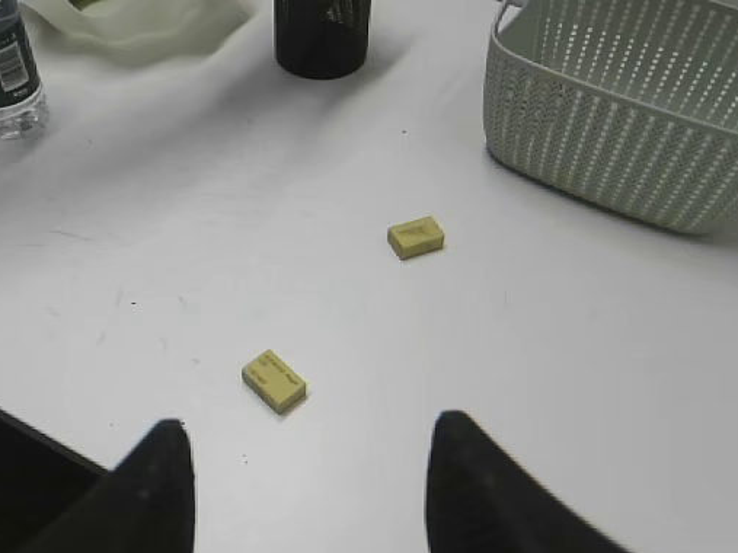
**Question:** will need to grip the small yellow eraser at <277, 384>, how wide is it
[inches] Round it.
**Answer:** 1 in

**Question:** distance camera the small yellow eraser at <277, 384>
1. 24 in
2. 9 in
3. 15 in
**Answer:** 3

